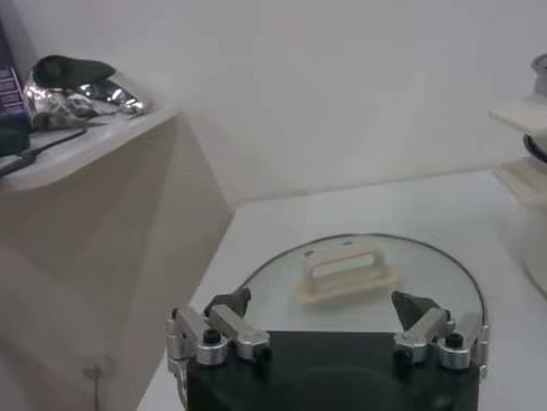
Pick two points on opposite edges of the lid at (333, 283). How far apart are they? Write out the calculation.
True size ≈ 27.8 cm
Opposite edges: (245, 283), (476, 283)
Size in the image = 476 - 245 = 231 px
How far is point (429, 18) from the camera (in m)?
0.568
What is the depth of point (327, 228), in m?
0.572
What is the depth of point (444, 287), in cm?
41.0
